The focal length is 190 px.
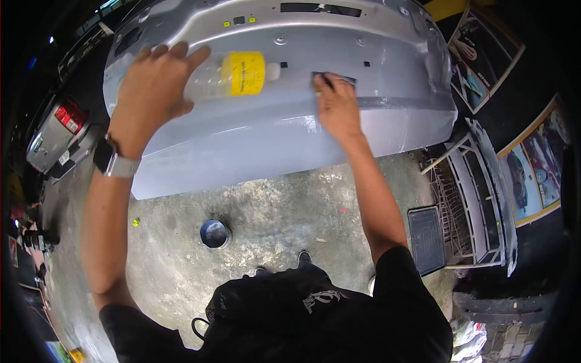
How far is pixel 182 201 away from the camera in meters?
1.59

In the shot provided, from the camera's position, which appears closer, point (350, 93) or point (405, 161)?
point (350, 93)

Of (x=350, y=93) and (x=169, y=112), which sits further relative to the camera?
(x=350, y=93)

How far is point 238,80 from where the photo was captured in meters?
0.23

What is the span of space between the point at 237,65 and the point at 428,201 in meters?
2.23

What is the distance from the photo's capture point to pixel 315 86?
358 mm

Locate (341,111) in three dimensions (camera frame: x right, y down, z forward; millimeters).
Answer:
(103, -163, 344)

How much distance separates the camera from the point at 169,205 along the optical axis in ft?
5.12

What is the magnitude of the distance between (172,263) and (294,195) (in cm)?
131.3

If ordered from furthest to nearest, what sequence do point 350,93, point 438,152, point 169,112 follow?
point 438,152, point 350,93, point 169,112

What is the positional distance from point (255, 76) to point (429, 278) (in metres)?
2.21

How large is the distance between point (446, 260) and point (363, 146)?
2.18 metres

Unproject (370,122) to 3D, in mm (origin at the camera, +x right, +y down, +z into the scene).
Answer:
(205, -176, 424)

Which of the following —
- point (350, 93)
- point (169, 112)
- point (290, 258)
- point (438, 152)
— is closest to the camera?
point (169, 112)

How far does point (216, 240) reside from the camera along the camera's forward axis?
130.3cm

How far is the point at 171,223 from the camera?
4.884 feet

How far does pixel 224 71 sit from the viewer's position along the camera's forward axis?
0.689ft

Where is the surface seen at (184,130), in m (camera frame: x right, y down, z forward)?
(-0.227, -0.131, 0.338)

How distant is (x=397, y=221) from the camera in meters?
0.33

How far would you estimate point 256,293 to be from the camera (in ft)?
1.04

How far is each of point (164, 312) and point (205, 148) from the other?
1.80 m

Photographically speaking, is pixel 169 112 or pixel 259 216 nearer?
pixel 169 112

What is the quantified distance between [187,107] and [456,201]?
264.1cm
